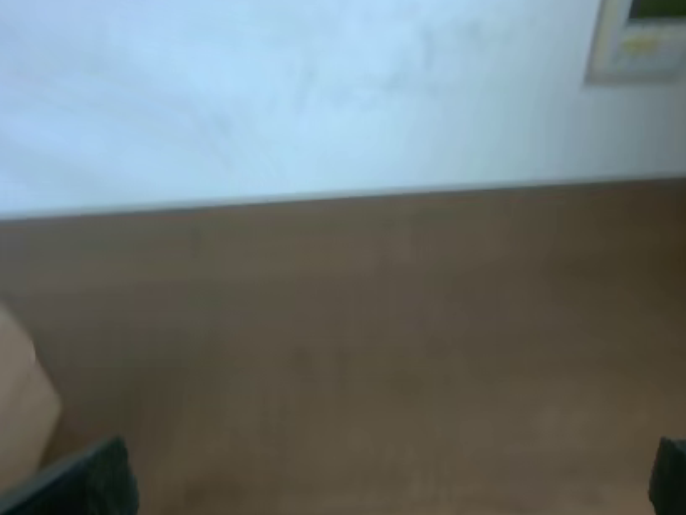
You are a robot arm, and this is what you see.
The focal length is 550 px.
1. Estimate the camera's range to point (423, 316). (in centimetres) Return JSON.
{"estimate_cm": 48.4}
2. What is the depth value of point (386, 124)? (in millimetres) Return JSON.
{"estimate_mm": 622}
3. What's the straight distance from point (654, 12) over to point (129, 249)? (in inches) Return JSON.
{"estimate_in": 24.2}
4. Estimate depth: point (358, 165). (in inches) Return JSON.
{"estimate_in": 25.6}
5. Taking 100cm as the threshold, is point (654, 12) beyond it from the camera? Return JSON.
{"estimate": false}
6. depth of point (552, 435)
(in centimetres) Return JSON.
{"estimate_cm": 37.6}
